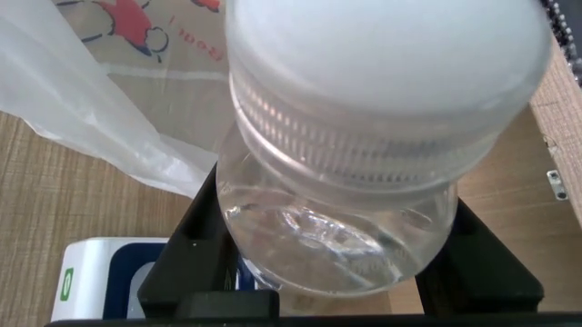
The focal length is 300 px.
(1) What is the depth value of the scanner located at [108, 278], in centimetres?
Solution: Approximately 16.8 centimetres.
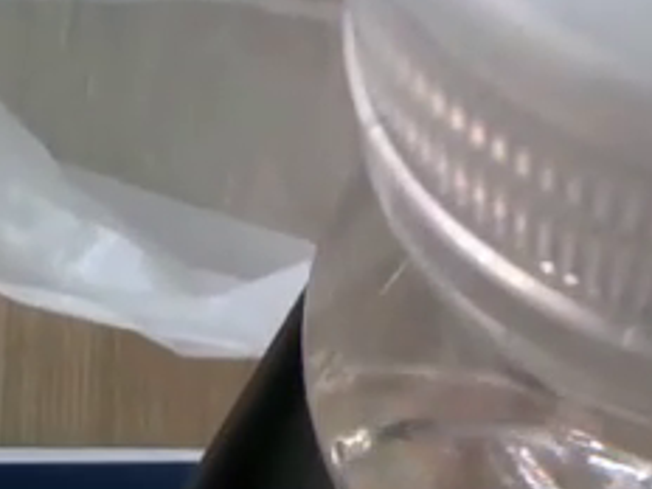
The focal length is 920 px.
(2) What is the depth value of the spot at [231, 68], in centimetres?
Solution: Approximately 37.0 centimetres.
